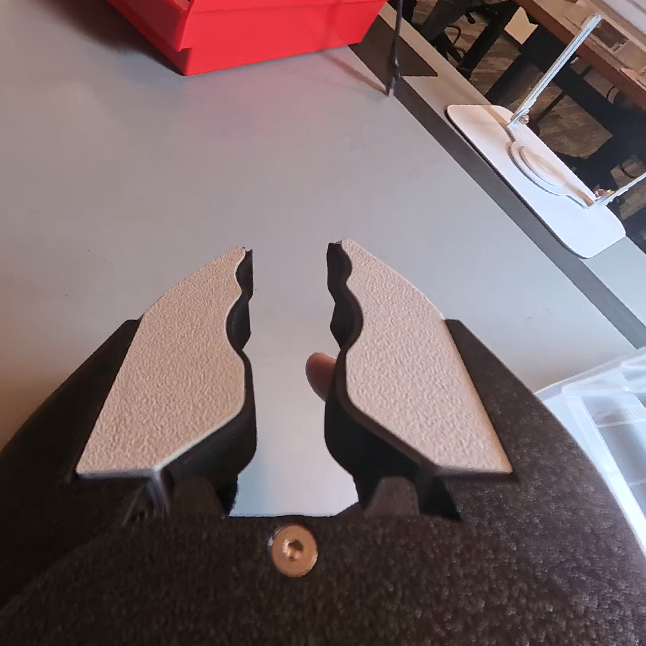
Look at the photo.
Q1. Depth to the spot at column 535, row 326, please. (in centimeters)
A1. 31.1 centimeters

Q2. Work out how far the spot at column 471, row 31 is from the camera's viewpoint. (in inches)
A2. 116.5 inches

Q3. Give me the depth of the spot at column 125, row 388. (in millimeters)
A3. 76 millimeters

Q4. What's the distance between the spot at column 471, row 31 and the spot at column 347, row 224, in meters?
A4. 3.716 meters

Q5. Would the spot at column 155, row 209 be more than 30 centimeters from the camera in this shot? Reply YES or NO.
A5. NO

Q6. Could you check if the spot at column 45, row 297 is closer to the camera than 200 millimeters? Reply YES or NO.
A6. YES

